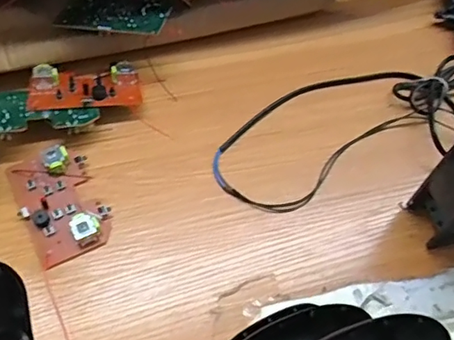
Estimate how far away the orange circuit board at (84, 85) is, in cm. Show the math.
Edge pixels: (28, 87), (140, 87)
Physical size ≈ 9.4 cm
Size in pixels = 140 - 28 = 112 px
Focal length ≈ 520 px
Distance from the camera = focal length * physical size / size in pixels = 520 * 9.4 / 112 = 43.6 cm
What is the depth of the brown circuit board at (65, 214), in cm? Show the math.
Edge pixels: (36, 154), (85, 253)
Physical size ≈ 8.3 cm
Size in pixels = sqrt((85 - 36)^2 + (253 - 154)^2) = 110 px
Distance from the camera = focal length * physical size / size in pixels = 520 * 8.3 / 110 = 39.2 cm
